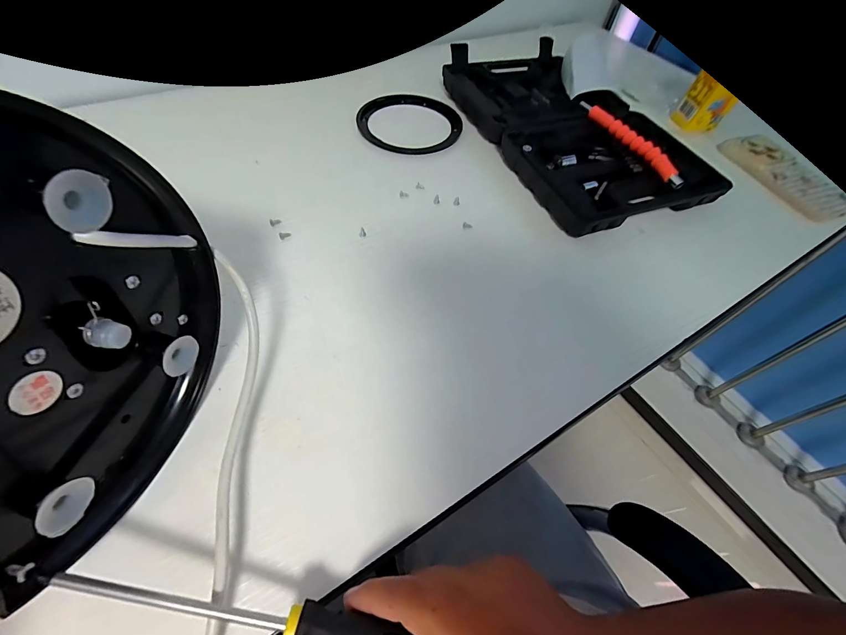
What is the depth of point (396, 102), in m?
0.47
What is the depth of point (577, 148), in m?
0.45
